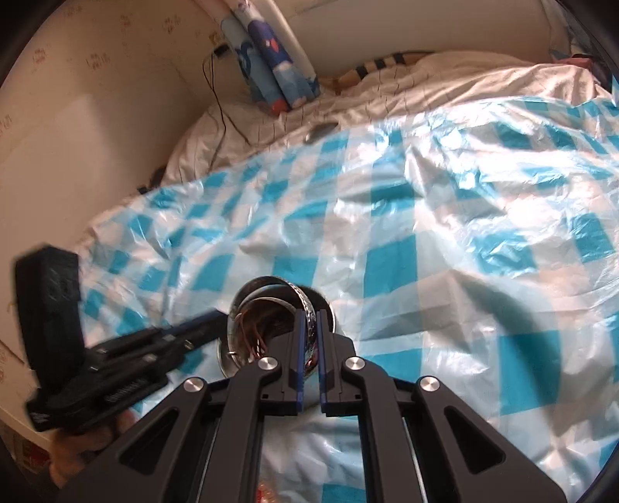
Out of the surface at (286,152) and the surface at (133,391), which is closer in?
I'd say the surface at (133,391).
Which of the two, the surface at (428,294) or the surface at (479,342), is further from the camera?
The more distant is the surface at (428,294).
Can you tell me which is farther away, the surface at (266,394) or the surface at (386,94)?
The surface at (386,94), I'd say.
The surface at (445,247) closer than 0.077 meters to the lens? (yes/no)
no
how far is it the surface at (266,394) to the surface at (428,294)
Approximately 0.142 meters.
